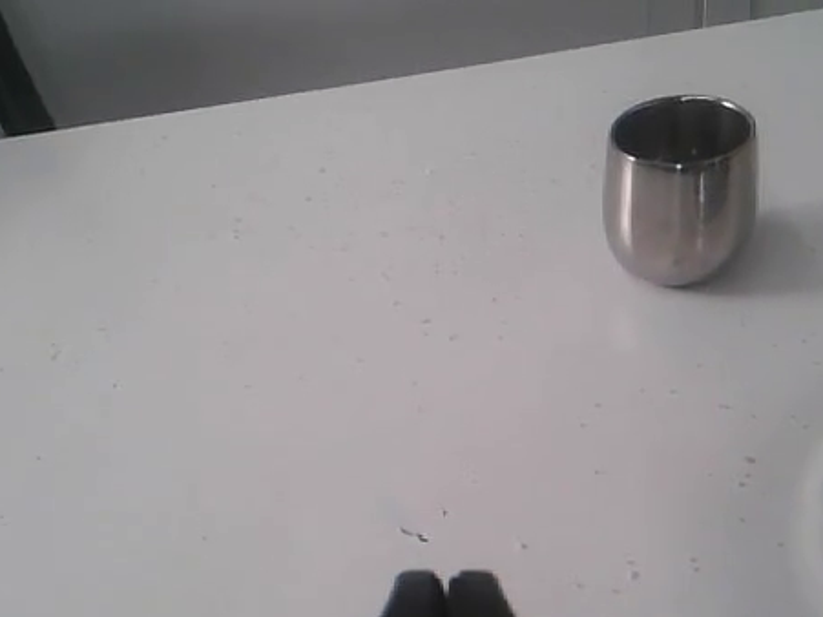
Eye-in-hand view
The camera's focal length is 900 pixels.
- the cup width estimate (millimeters): 73
